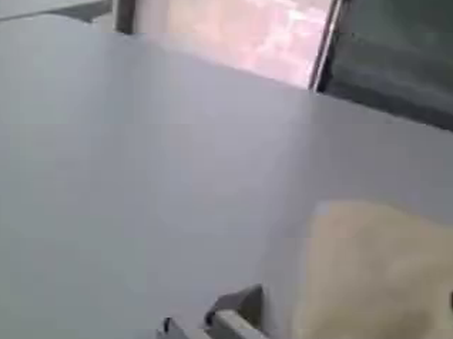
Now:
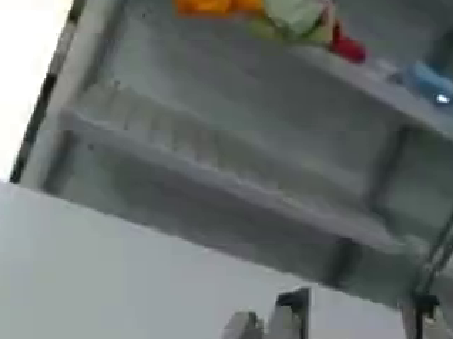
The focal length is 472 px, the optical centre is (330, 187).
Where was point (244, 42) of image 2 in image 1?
out of view
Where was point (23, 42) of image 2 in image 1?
[266, 12]
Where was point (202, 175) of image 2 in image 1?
out of view
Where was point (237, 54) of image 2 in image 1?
out of view
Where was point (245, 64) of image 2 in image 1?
out of view
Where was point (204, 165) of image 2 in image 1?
out of view
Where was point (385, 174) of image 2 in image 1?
out of view
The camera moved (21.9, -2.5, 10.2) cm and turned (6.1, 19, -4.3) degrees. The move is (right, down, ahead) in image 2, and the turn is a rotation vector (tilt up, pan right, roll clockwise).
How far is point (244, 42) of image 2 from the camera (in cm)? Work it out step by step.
Same point in image 1: out of view, so can't triangulate
Depth by eye ≈ 134.4 cm
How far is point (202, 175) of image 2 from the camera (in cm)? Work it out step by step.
Same point in image 1: out of view, so can't triangulate
Depth by eye ≈ 107.1 cm
